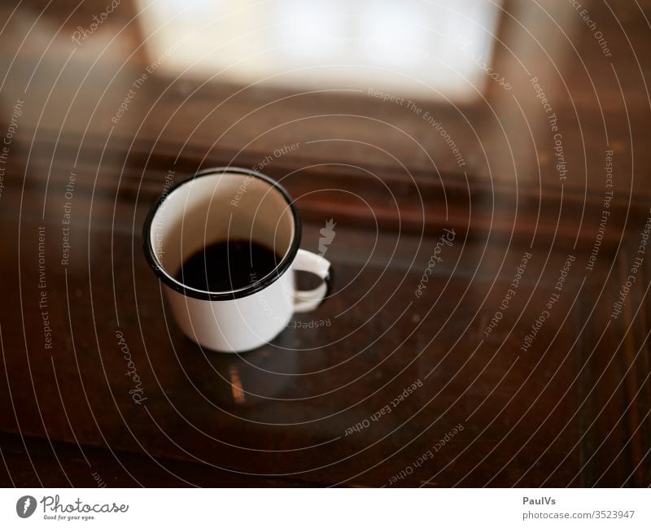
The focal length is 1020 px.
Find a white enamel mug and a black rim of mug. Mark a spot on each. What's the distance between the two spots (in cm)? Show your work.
White enamel mug: pixel (221, 222), depth ~ 59.1 cm
Black rim of mug: pixel (222, 294), depth ~ 52.6 cm
Gap across the image ~ 4.0 cm
Depth gap = 59.1 - 52.6 = 6.5 cm
Distance = sqrt(gap across the image**2 + depth gap**2) = sqrt(4.0**2 + 6.5**2) = 7.6 cm
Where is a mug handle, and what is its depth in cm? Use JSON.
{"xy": [318, 270], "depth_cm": 56.5}
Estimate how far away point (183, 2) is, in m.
0.737
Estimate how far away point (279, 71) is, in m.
0.710
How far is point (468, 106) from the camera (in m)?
0.685
